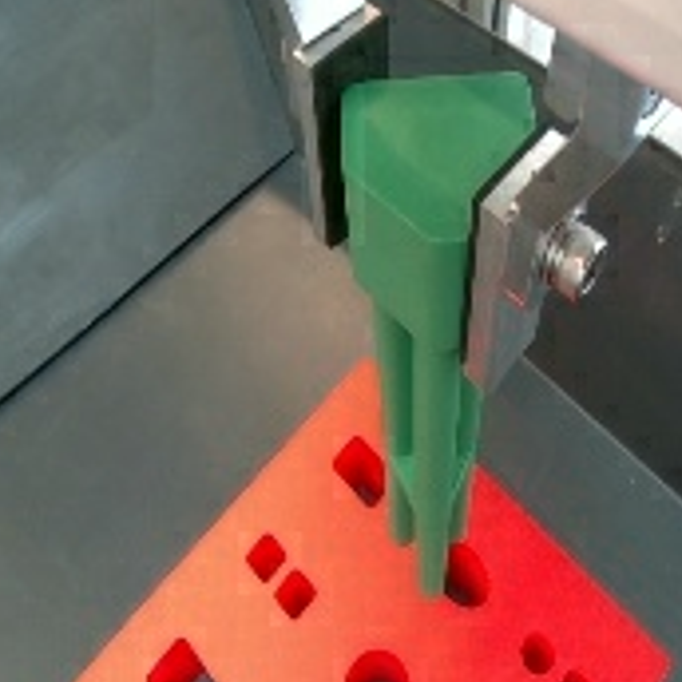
Estimate depth: the surface at (168, 251). Give it in centimeters. Answer in a sentence.
I'd estimate 53.8 centimeters.
what depth is the surface at (382, 283) at
Give it in centimeters. Tell me briefly.
Roughly 13.8 centimeters from the viewpoint.
As seen in the photo, which lies farther from the camera: the surface at (124, 557) or the surface at (216, 81)? Answer in a sentence.
The surface at (216, 81) is farther.
depth from camera for the surface at (517, 101)
Give it in centimeters. Tell me briefly.
Depth: 13.1 centimeters.
